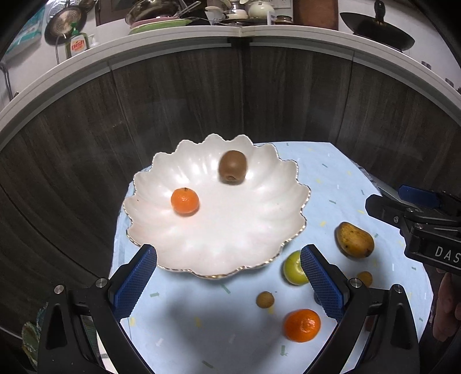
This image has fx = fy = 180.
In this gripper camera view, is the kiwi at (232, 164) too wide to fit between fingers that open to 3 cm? yep
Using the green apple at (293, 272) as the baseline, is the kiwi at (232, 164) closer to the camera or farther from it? farther
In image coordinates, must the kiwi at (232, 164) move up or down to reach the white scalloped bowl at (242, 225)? down
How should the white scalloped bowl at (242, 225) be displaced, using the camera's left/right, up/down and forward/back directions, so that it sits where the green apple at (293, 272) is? right by 5.8 cm / down by 4.7 cm / back by 8.6 cm
